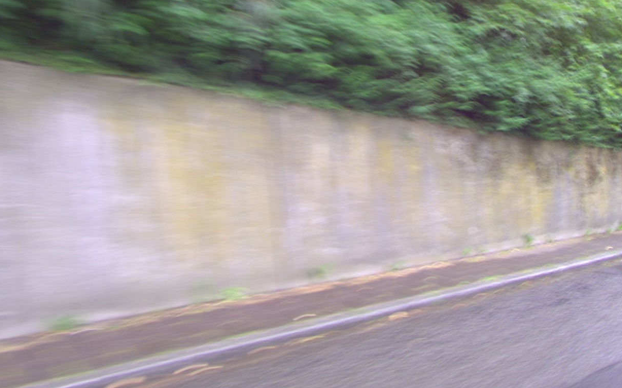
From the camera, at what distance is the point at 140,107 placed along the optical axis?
506 centimetres

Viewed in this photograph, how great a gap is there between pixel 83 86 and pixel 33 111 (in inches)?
18.8

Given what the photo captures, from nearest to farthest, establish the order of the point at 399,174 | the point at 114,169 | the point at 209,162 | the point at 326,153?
1. the point at 114,169
2. the point at 209,162
3. the point at 326,153
4. the point at 399,174

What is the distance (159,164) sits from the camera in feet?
17.0

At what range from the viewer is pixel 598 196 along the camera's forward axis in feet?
36.9

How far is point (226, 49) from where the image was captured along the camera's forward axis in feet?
18.5

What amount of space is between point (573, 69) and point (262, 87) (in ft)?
22.0

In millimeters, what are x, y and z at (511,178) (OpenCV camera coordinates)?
(3585, -267, 9132)

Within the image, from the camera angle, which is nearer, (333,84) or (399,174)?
(333,84)

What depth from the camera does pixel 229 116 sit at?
565cm

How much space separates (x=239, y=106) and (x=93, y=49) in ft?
5.29

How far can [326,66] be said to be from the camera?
6360mm

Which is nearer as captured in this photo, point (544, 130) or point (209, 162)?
point (209, 162)

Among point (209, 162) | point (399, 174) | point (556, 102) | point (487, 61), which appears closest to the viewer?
point (209, 162)

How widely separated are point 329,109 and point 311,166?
0.78 m

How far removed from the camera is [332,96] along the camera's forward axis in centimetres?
654

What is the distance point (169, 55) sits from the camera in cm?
514

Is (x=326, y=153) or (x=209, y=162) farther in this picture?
(x=326, y=153)

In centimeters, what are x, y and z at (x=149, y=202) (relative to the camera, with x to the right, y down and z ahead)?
(-161, 8, 513)

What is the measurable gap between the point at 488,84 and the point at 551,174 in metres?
3.12

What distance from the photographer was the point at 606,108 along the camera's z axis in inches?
393

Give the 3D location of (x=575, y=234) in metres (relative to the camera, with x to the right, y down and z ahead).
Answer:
(5.48, 0.80, 10.58)

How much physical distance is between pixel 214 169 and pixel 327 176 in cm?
158
